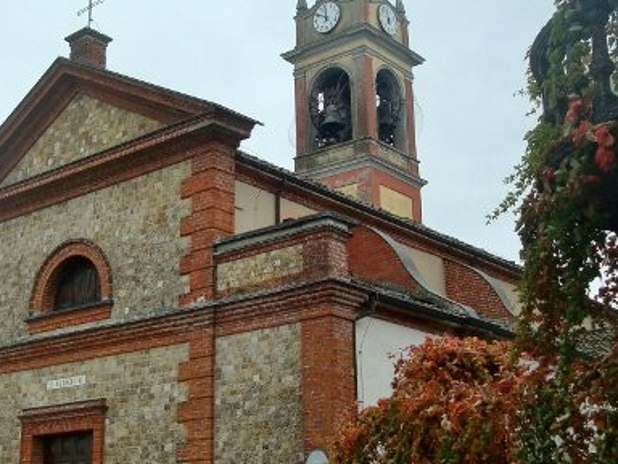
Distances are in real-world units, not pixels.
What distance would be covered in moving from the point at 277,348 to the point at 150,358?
257 cm

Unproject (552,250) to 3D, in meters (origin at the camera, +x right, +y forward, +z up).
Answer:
(1.32, 5.56, -0.10)

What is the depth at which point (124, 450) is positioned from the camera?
15682mm

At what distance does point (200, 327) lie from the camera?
1514 cm

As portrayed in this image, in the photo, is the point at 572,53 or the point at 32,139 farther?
the point at 32,139

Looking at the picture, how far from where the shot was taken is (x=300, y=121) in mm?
31194

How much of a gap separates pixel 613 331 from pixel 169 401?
10.3m

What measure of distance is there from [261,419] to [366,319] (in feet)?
6.76

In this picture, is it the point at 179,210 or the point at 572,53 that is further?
the point at 179,210

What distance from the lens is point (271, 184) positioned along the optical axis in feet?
56.8

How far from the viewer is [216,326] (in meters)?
15.0

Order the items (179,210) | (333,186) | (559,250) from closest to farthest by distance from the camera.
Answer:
(559,250)
(179,210)
(333,186)

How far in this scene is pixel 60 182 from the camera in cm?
1819

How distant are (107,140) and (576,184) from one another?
1360cm

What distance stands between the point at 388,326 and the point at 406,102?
56.1 feet

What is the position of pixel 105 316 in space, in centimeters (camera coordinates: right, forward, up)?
(-343, 1673, -142)

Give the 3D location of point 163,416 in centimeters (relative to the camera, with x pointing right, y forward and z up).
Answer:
(-225, 1533, -284)

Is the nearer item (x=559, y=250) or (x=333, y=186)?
(x=559, y=250)

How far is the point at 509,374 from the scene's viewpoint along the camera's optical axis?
682 centimetres

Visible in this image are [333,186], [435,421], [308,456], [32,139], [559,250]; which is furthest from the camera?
[333,186]

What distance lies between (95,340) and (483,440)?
10940 mm

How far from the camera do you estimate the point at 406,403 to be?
7355 mm

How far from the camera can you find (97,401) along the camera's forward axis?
16196 mm
